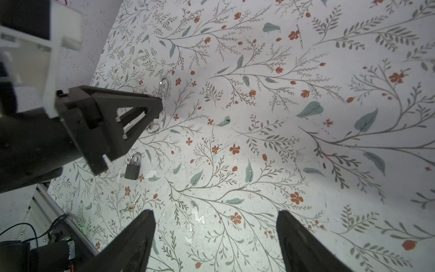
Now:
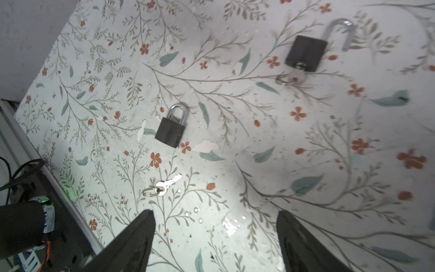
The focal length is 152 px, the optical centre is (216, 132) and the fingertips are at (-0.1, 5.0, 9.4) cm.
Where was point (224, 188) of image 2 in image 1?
[161, 194]
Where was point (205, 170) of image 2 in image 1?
[152, 188]
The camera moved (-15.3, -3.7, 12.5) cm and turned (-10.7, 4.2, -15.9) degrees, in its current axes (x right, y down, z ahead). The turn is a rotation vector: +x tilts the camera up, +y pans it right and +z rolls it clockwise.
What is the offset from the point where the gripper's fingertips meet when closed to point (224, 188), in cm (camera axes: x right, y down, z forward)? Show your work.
Same point in image 1: (161, 194)
Lens distortion: small
Without the rotation = (161, 194) rotated by (10.7, -4.2, 15.9) degrees = (140, 146)
Disparity in x = 140 - 224 = -84 px
Pixels from centre = 140 - 216 = -76 px
Depth = (focal length · move right - pixels from centre · move ahead) / disparity = (152 · (-15.3) - (-76) · 12.5) / (-84) = (-2325.6 - (-950)) / (-84) = -1375.6 / (-84) = 16.4 cm
Right of the camera ≈ 0.9 cm
Down from the camera ≈ 5.6 cm
Offset = (right, down, depth) - fingertips = (0.9, 5.6, 16.4) - (-0.1, 5.0, 9.4) = (1.0, 0.6, 7.0) cm
Is that point where the fingertips would close? no
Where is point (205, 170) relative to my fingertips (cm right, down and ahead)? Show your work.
Same point in image 1: (152, 188)
Lens distortion: small
Without the rotation = (152, 188) rotated by (10.7, -4.2, 15.9) degrees = (132, 139)
Disparity in x = 132 - 205 = -73 px
Pixels from centre = 132 - 216 = -84 px
Depth = (focal length · move right - pixels from centre · move ahead) / disparity = (152 · (-15.3) - (-84) · 12.5) / (-73) = (-2325.6 - (-1050)) / (-73) = -1275.6 / (-73) = 17.5 cm
Right of the camera ≈ -1.2 cm
Down from the camera ≈ 4.1 cm
Offset = (right, down, depth) - fingertips = (-1.2, 4.1, 17.5) - (-0.1, 5.0, 9.4) = (-1.1, -0.9, 8.1) cm
Is that point where the fingertips would close? no
